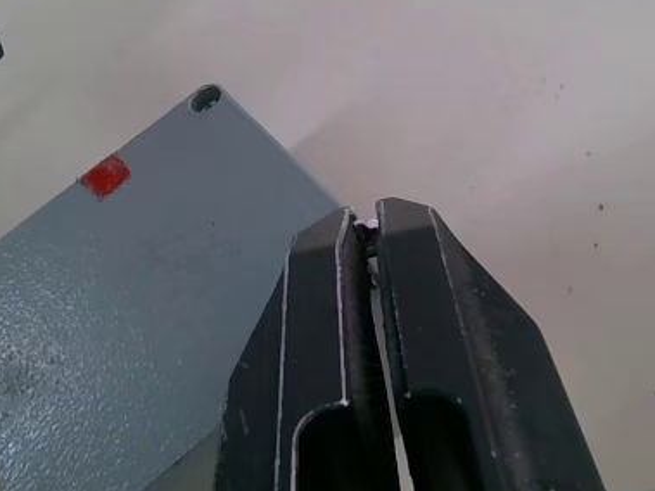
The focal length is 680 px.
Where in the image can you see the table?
(602,14)

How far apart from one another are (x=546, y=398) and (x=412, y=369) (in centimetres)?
1.3

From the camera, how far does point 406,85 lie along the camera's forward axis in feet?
0.619

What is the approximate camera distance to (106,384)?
116 millimetres

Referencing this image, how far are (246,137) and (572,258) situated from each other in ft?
0.251

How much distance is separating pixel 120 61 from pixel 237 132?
0.322 ft

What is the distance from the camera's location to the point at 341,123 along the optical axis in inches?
7.27

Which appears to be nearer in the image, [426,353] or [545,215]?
[426,353]

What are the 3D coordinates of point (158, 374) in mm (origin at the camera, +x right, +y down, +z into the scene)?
(-28, 21, 115)

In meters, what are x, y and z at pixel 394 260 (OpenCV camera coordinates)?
(0.008, 0.002, 0.079)

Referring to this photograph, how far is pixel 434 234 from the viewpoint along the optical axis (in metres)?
0.082

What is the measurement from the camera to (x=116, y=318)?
12.3 centimetres

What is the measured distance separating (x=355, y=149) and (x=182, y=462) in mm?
98

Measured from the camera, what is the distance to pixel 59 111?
20.9 centimetres

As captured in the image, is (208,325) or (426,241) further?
(208,325)

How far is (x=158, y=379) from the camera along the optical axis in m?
0.114

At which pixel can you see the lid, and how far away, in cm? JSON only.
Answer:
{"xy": [120, 325], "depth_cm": 12.2}

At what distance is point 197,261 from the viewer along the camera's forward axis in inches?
4.94
